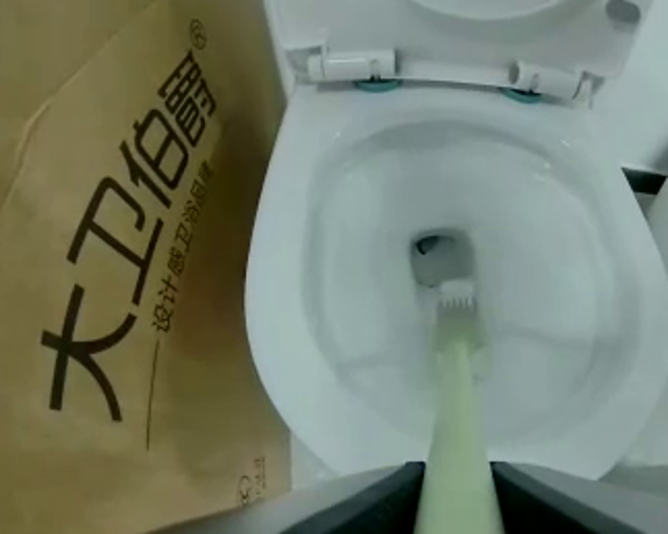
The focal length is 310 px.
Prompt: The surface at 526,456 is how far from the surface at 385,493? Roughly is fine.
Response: Somewhere around 5 in.

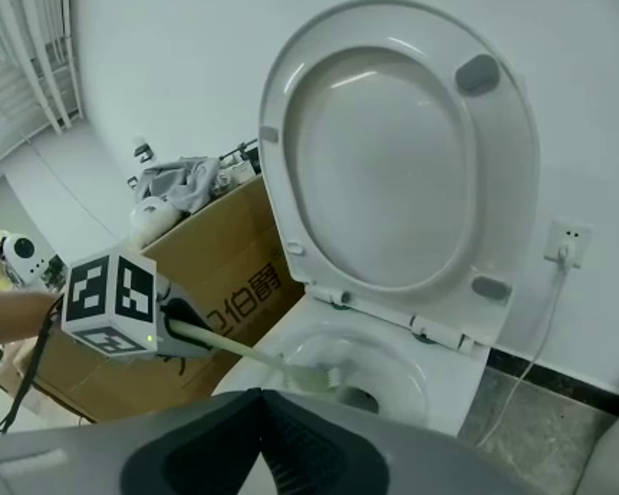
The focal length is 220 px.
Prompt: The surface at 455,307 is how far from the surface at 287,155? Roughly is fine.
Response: Somewhere around 12 in.

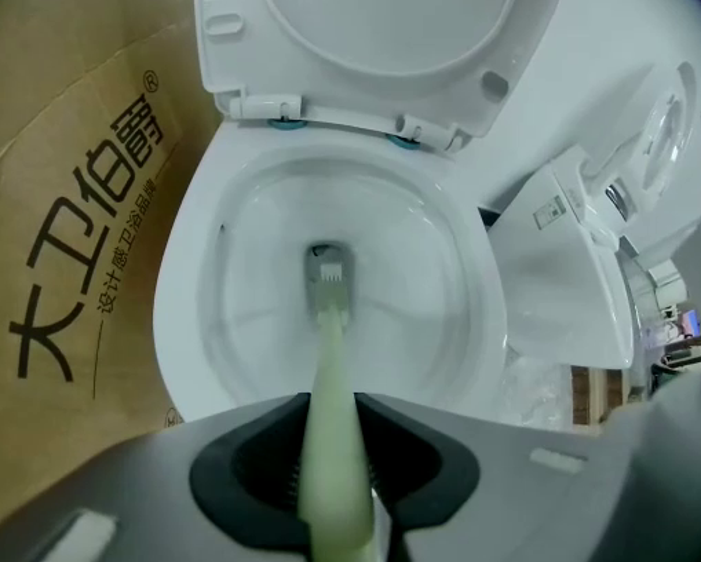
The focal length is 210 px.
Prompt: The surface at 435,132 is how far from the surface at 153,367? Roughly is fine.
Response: Somewhere around 20 in.

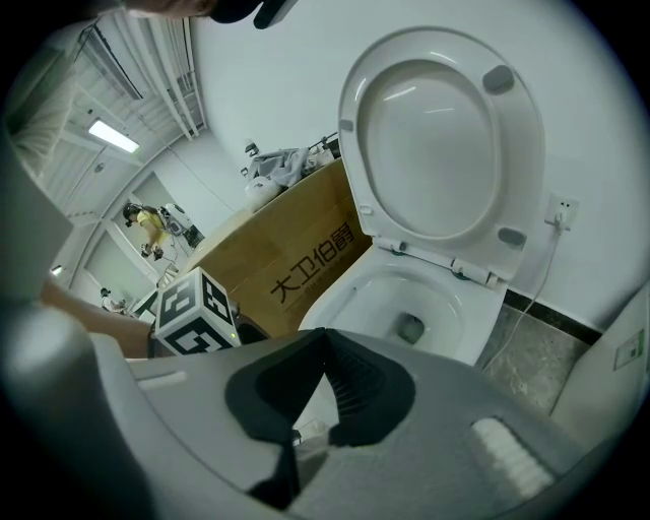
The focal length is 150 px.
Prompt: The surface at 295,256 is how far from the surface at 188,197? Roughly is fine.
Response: Somewhere around 149 in.

